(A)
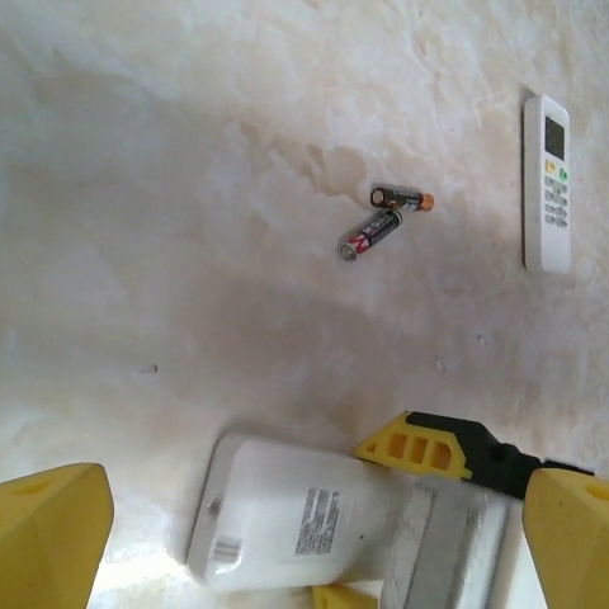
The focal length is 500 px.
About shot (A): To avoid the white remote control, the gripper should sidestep left.
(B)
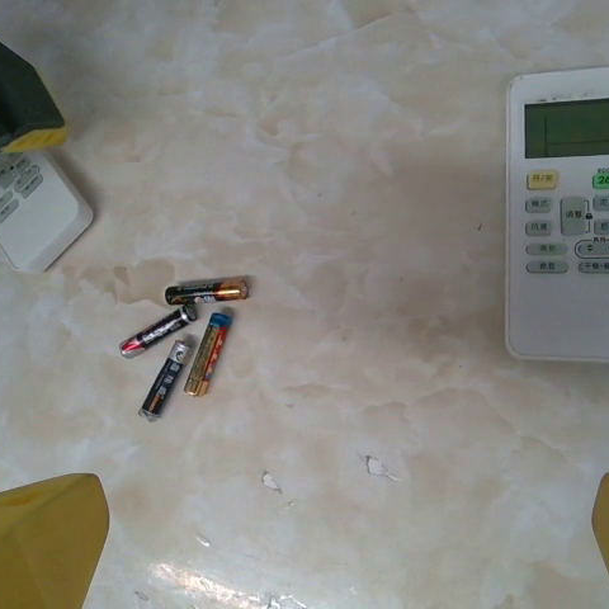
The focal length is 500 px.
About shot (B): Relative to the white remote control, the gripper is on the left.
